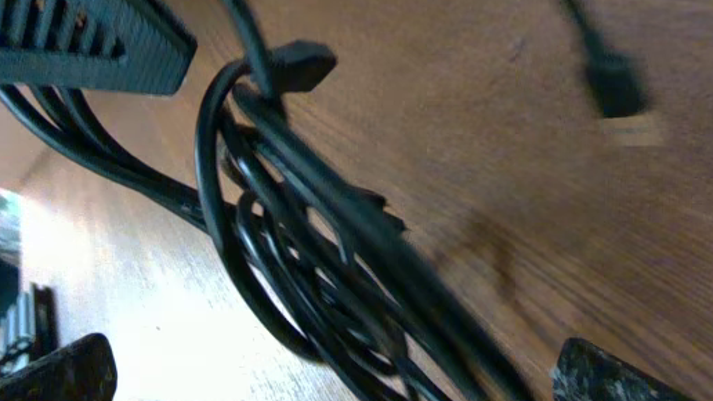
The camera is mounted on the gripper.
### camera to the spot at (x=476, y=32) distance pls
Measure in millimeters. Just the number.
291

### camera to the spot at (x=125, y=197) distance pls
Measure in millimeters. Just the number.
482

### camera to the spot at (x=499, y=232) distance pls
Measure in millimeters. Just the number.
226

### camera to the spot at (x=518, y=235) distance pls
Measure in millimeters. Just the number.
219

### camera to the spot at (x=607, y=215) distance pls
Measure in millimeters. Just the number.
201

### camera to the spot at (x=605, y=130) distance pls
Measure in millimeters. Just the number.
218

